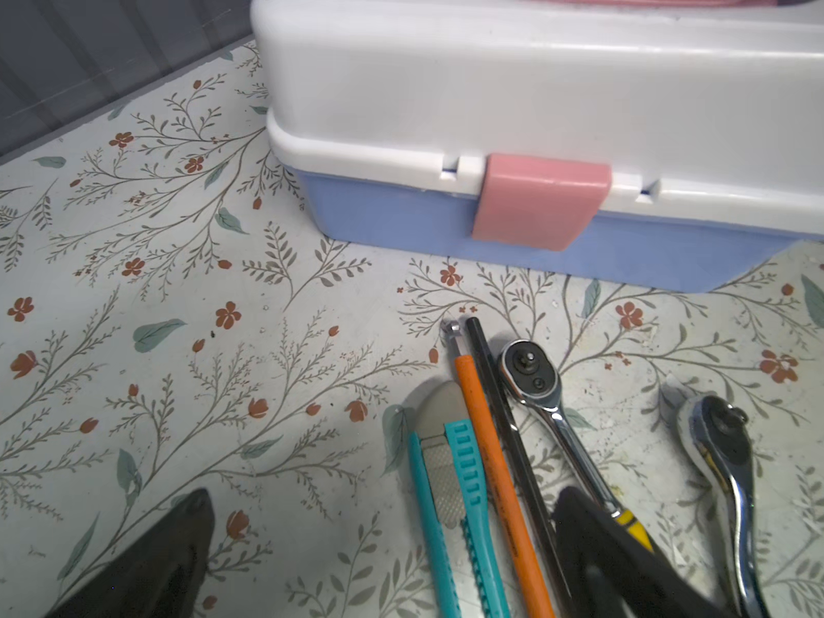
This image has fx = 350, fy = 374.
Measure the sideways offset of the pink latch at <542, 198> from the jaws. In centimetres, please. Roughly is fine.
7 centimetres right.
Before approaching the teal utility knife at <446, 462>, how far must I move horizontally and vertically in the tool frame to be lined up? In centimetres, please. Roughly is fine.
3 centimetres right, 5 centimetres down.
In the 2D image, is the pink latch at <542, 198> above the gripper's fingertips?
Yes.
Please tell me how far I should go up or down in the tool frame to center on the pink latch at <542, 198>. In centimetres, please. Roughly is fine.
6 centimetres up.
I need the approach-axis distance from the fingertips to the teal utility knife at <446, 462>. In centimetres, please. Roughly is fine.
6 centimetres.
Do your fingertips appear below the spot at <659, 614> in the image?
No.
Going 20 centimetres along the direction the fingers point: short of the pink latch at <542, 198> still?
No.
